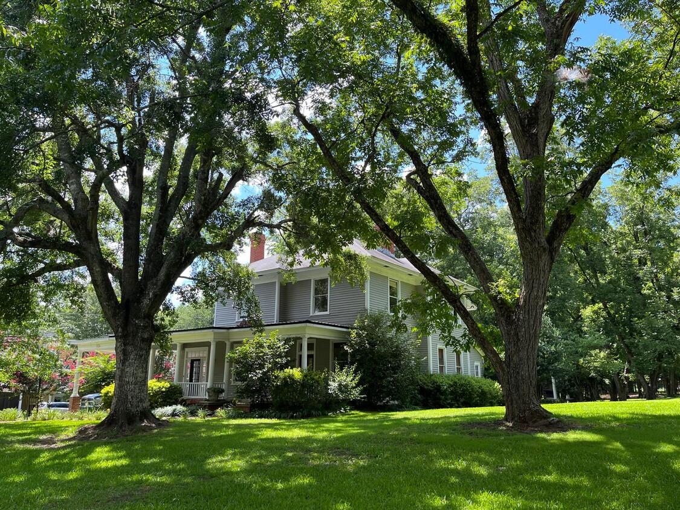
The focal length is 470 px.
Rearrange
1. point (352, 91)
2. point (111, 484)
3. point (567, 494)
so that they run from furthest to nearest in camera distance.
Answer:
point (352, 91)
point (111, 484)
point (567, 494)

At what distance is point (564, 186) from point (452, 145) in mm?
2782

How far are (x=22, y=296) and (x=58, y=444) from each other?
5.32 metres

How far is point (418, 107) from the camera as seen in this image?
962cm

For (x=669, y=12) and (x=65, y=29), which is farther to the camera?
(x=669, y=12)

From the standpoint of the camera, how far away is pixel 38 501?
16.4ft

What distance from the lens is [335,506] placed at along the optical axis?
445 cm

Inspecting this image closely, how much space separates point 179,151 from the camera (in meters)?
17.0

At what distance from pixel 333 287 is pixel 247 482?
16743 mm

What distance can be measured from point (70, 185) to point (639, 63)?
1401 centimetres

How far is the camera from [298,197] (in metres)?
11.5

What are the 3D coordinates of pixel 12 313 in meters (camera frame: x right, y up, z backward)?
(-9.22, -1.66, -13.27)

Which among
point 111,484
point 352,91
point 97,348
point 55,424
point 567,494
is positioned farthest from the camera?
point 97,348

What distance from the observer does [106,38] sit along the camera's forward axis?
266 inches

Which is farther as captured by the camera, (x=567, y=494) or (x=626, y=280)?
(x=626, y=280)

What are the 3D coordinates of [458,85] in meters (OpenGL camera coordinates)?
(2.79, 3.99, -11.09)

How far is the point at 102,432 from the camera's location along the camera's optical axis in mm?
10742

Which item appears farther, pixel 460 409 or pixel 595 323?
pixel 595 323

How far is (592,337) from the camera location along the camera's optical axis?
87.1ft

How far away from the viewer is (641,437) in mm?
7547

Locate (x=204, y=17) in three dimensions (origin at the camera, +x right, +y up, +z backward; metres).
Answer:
(-2.43, 4.24, -8.42)

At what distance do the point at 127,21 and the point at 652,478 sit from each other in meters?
9.18

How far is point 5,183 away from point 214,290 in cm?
672
